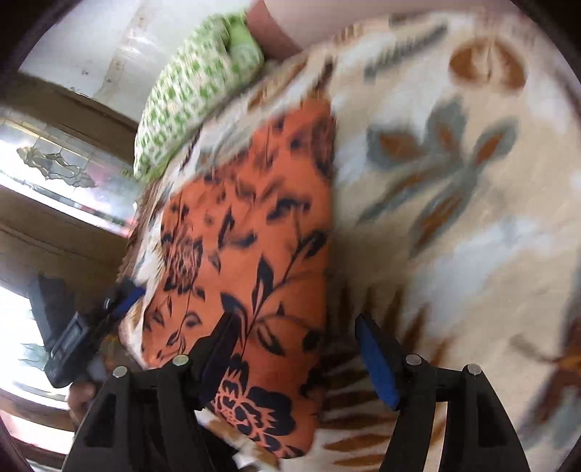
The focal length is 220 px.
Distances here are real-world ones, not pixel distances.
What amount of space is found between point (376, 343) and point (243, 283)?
0.309ft

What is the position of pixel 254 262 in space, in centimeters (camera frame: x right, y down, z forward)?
(-2.7, 0.5, 14.8)

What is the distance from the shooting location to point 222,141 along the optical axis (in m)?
0.376

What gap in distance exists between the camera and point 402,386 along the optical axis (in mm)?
62

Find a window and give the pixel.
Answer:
(54, 174)

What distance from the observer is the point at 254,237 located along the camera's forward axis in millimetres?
156

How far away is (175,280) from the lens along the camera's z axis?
21.3cm

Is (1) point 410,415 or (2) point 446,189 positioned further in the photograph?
(2) point 446,189

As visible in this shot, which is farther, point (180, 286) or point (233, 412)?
point (180, 286)

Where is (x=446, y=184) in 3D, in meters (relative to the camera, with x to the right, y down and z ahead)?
(0.110, -0.050, 0.129)

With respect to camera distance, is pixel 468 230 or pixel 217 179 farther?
pixel 217 179

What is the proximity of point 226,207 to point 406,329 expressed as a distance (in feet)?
0.577

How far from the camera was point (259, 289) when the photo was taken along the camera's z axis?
0.136 metres

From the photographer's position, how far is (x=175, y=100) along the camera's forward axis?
38.7cm

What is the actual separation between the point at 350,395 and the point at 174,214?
287 mm

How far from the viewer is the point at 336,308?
0.501ft

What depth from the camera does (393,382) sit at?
6.5cm

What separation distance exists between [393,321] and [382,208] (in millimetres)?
81
